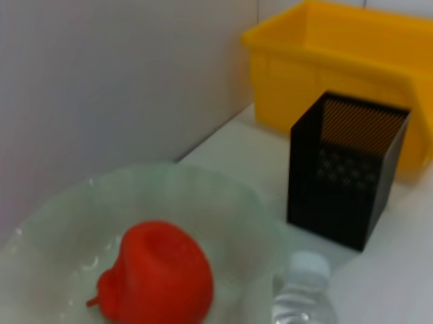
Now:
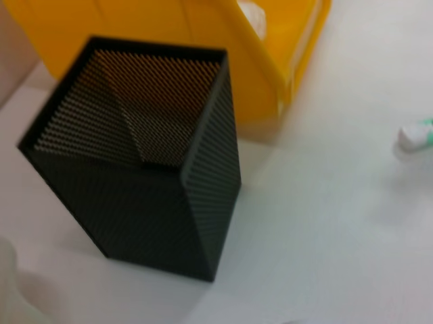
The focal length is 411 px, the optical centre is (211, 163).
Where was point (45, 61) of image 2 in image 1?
[258, 108]
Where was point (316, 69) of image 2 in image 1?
out of view
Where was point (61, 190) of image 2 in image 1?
[298, 165]
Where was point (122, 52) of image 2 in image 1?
[341, 103]
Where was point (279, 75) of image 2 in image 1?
[430, 137]
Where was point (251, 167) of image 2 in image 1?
[394, 198]
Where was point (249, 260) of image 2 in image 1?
[388, 250]
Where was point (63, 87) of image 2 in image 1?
[311, 113]
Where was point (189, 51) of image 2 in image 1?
[386, 107]
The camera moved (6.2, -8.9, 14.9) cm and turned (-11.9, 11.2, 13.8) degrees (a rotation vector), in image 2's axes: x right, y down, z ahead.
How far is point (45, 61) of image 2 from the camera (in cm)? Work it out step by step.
Same point in image 1: (258, 108)
Lens distortion: small
Without the rotation = (258, 108) rotated by (11.9, -11.2, -13.8) degrees = (152, 17)
Shift in x = 152 - 45 = 107 px
Pixels from centre = 152 - 211 = -59 px
Depth = (focal length * move right - pixels from centre * move ahead) / shift = (411 * 6.2 - (-59) * 14.9) / 107 = (2548.2 - (-879.1)) / 107 = 3427.3 / 107 = 32.0 cm
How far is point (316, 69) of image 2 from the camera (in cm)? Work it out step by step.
Same point in image 1: out of view, so can't triangulate
Depth ~ 32.8 cm
